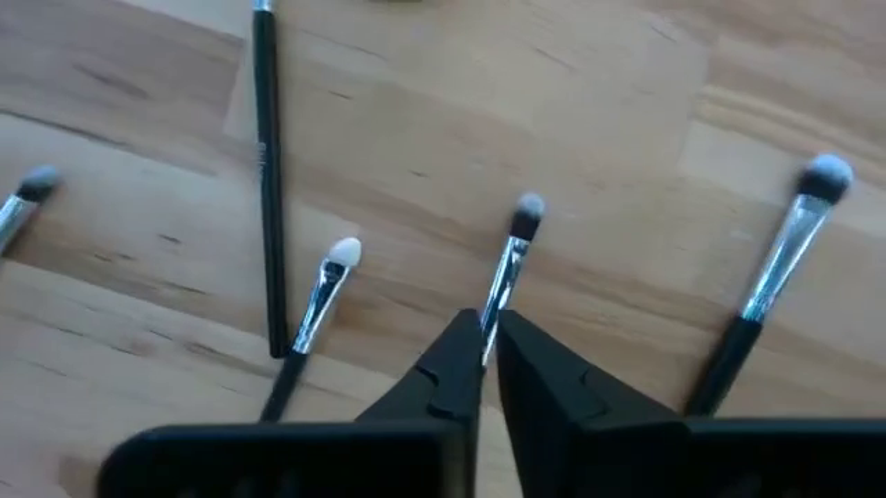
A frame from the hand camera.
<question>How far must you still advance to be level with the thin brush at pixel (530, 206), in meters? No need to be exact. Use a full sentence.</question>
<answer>The approach depth from the fingertips to the thin brush at pixel (530, 206) is about 0.04 m.</answer>
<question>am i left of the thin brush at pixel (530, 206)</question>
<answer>yes</answer>
